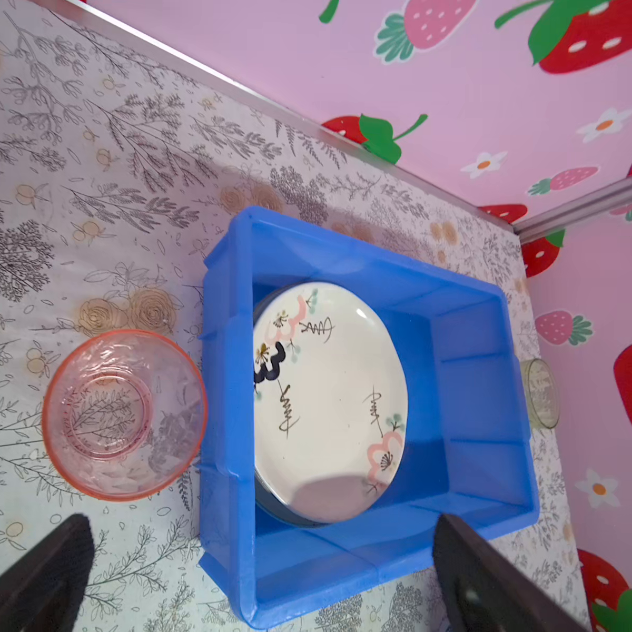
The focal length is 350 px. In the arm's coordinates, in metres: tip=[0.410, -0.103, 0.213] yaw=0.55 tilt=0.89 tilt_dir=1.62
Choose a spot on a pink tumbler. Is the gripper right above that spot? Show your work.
Pink tumbler: at (125, 416)
Going straight down, the gripper lands at: (153, 491)
Offset right in the image: about -0.001 m
Offset up in the image: about 0.040 m
Image right, in the arm's axes = (cos(yaw), sin(yaw)) = (cos(0.55), sin(0.55)) = (0.853, 0.523)
Image up, in the arm's axes = (-sin(yaw), cos(yaw)) = (-0.523, 0.853)
Move = offset right * image right + offset up * image up = -0.001 * (0.853, 0.523) + 0.040 * (-0.523, 0.853) = (-0.022, 0.034) m
Goal = tip + move = (0.410, -0.103) + (-0.022, 0.034) = (0.388, -0.069) m
Length of the move = sqrt((-0.022)^2 + 0.034^2) = 0.040 m
Lined up (within 0.02 m)? 0.040 >= 0.02, so no
